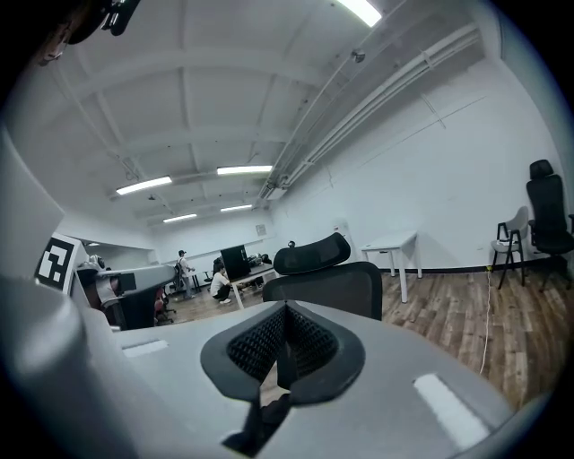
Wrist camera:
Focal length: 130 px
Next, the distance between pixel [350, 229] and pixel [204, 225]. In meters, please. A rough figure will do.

About 5.30 meters.

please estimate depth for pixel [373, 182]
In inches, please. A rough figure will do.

I'd estimate 87 inches.

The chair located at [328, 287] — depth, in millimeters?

562 millimeters or so.

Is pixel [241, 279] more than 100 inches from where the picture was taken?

No.

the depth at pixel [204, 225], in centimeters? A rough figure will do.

I'd say 508 centimeters.

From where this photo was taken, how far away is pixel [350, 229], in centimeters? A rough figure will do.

I'd estimate 292 centimeters.

